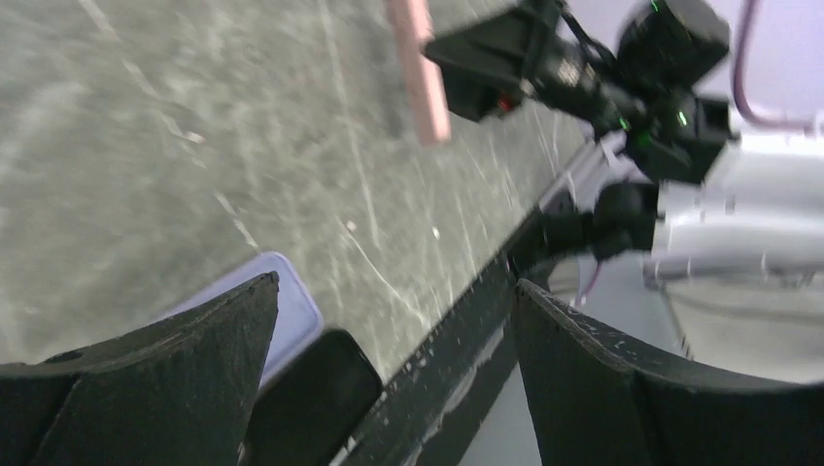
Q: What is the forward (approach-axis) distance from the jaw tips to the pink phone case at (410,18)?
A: 0.251 metres from the fingertips.
